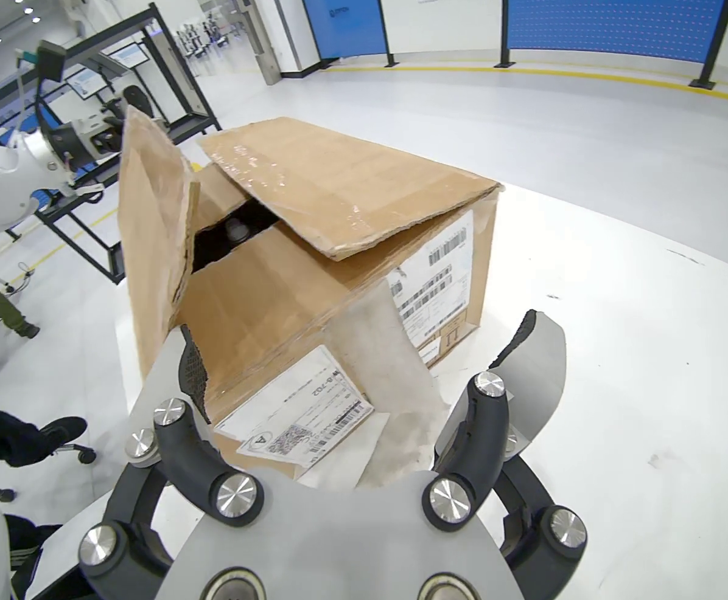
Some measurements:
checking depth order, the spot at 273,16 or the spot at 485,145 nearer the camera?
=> the spot at 485,145
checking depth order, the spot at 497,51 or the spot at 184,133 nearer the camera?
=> the spot at 184,133
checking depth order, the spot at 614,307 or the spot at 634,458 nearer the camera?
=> the spot at 634,458
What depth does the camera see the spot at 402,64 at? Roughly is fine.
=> About 321 cm from the camera.
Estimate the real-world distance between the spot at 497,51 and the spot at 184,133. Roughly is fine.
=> Around 274 cm.
